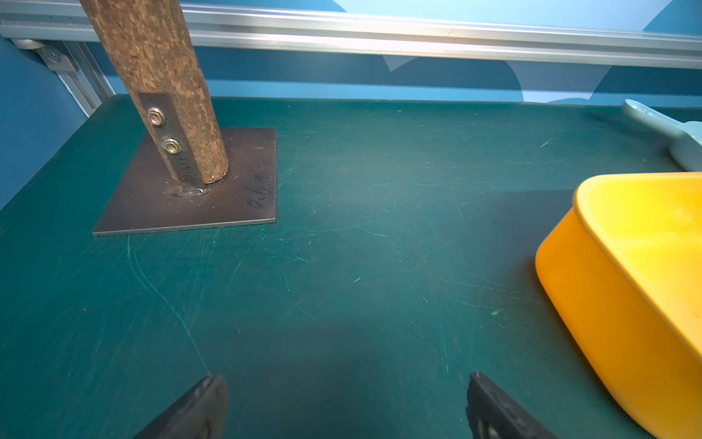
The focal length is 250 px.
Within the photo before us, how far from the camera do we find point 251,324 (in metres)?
0.16

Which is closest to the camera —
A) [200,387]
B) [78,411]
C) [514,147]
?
[200,387]

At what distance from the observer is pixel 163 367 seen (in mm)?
143

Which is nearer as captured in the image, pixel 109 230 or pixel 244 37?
pixel 109 230

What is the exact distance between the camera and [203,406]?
0.08 m

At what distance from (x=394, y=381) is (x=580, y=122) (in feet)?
1.43

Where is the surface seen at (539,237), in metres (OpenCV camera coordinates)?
(0.173, 0.004, 0.221)

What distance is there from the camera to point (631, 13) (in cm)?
33.9

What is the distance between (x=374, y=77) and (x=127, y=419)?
1.337 feet

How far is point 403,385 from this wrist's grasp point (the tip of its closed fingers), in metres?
0.07

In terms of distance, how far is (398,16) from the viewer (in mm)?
307

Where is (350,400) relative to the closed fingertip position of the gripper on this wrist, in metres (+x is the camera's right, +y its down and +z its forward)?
(0.002, 0.039, 0.044)

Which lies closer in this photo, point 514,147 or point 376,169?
point 376,169

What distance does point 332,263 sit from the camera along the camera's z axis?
0.19 metres

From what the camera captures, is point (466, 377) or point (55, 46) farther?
point (55, 46)

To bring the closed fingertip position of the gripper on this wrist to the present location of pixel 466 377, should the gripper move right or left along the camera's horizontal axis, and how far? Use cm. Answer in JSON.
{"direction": "right", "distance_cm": 7.3}

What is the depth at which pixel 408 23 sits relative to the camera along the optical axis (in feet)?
0.95

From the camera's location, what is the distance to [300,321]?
0.16m

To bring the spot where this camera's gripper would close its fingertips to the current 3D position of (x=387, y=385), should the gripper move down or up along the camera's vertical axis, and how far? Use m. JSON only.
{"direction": "down", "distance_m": 0.034}

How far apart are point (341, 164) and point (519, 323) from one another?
0.662 feet

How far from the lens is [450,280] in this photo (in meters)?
0.19

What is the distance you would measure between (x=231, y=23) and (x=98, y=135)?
18.3 cm

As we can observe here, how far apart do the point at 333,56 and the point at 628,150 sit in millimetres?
403

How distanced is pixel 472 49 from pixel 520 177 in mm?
170

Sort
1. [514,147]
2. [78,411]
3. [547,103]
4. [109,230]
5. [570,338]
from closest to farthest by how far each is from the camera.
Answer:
[78,411] < [570,338] < [109,230] < [514,147] < [547,103]

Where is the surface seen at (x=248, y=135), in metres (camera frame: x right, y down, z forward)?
(-0.113, -0.103, 0.279)

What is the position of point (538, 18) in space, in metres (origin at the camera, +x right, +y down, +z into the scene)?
(0.255, -0.269, 0.329)
